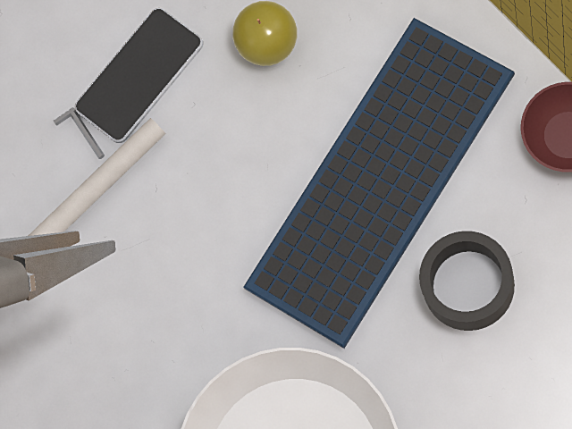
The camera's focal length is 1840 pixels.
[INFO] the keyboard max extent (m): 0.36
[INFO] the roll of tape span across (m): 0.10
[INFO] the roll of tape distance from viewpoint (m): 1.96
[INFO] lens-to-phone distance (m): 2.09
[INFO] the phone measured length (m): 0.15
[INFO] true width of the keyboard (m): 0.13
